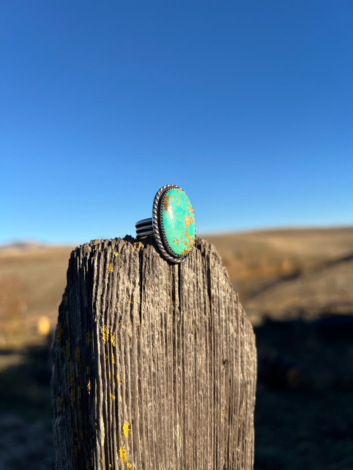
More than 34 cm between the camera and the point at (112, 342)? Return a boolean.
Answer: False
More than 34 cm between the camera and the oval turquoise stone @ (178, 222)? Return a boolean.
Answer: False
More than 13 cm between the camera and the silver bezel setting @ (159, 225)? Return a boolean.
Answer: True
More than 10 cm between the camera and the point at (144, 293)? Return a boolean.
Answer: True
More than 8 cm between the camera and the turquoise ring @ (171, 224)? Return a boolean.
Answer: True
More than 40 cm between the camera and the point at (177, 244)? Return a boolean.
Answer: False
